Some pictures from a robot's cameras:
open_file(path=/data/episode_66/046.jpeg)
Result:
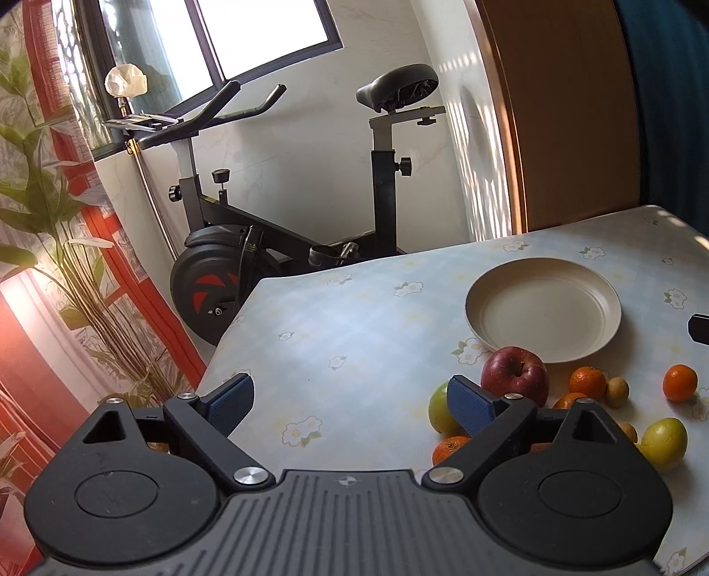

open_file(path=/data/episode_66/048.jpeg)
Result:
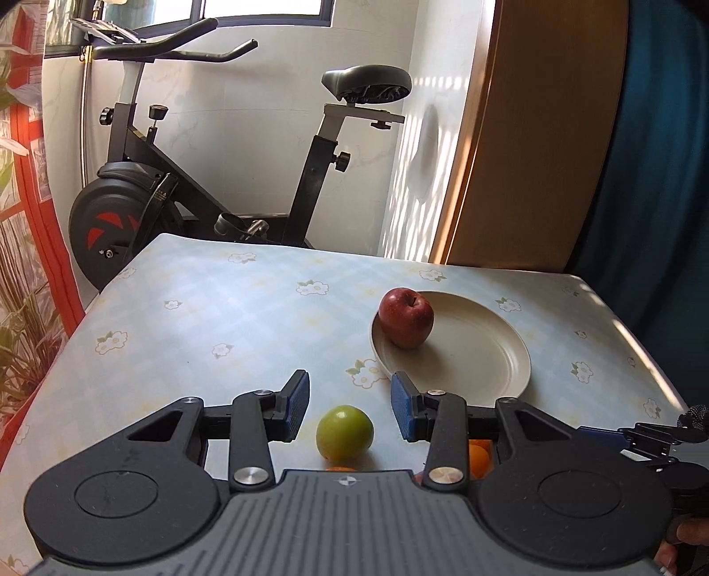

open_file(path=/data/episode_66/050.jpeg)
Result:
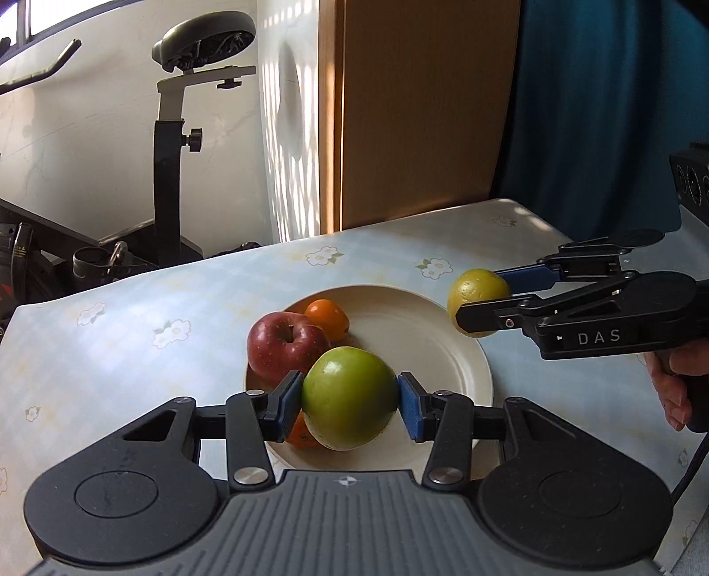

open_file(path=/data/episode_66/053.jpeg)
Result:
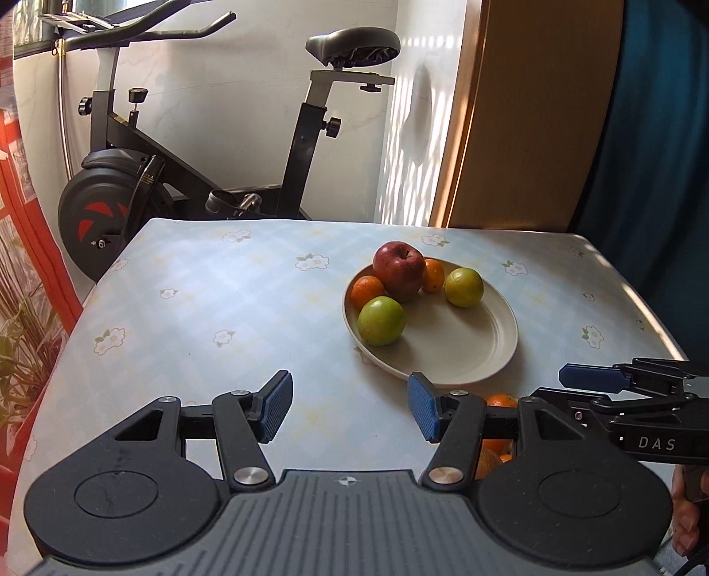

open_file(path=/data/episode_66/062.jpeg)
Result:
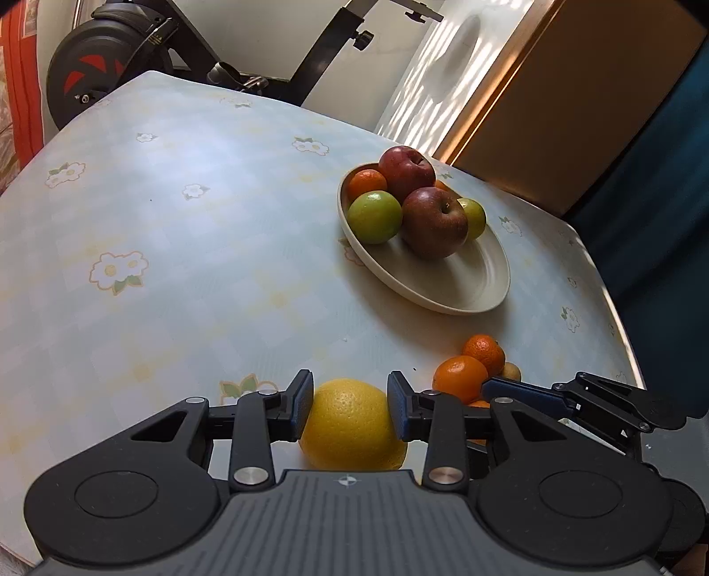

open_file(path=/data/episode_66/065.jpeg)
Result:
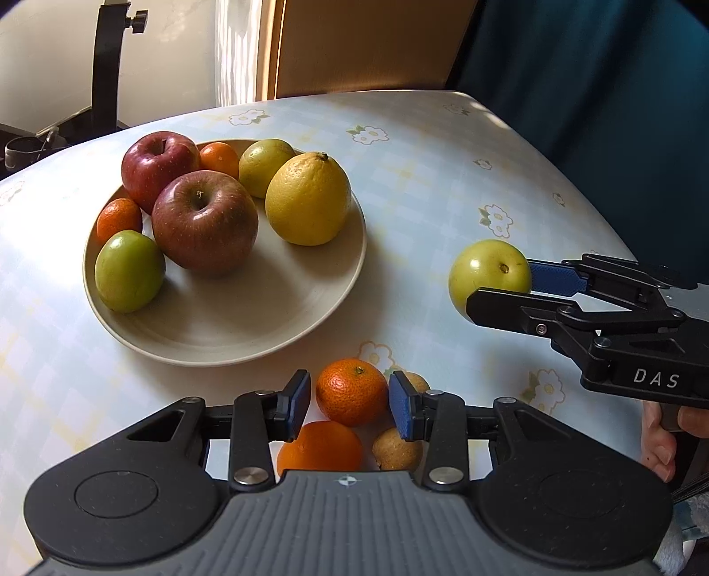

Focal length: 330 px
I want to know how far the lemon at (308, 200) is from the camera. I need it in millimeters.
188 mm
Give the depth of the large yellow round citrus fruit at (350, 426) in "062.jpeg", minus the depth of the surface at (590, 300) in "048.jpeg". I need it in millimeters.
-404 mm
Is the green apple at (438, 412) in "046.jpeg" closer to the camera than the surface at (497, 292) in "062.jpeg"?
yes
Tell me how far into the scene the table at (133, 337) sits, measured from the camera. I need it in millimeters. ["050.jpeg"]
295 mm
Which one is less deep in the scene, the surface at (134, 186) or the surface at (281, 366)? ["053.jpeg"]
the surface at (281, 366)
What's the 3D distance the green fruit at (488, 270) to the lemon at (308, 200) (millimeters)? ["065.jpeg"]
108 mm
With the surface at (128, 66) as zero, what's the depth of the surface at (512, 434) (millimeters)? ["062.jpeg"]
-446 mm
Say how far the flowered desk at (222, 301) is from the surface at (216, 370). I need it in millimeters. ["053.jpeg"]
99 mm
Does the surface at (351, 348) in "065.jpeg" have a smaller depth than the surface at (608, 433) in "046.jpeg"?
no
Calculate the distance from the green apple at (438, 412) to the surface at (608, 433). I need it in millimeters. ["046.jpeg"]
205 mm
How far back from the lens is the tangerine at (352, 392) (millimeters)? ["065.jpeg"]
151 mm
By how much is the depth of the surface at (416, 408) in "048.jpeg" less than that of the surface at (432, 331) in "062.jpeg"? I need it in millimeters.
165 mm
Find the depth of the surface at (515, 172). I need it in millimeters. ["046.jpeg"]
508 mm
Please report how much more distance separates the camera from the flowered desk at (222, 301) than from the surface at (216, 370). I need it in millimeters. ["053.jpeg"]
71 mm
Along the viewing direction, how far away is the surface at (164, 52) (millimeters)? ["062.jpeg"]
546 mm
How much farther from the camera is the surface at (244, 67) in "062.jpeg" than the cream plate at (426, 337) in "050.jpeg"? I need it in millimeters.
541 mm
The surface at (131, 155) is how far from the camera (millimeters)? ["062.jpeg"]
255 mm
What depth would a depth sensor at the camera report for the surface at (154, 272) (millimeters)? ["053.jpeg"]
401 mm
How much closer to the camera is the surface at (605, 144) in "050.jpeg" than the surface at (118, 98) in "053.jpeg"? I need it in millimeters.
385 mm
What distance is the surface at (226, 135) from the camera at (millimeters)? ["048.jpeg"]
964 mm
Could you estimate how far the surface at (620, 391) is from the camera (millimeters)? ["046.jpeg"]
212 mm
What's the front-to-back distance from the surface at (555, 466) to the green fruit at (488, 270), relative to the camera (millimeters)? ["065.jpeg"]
100 mm
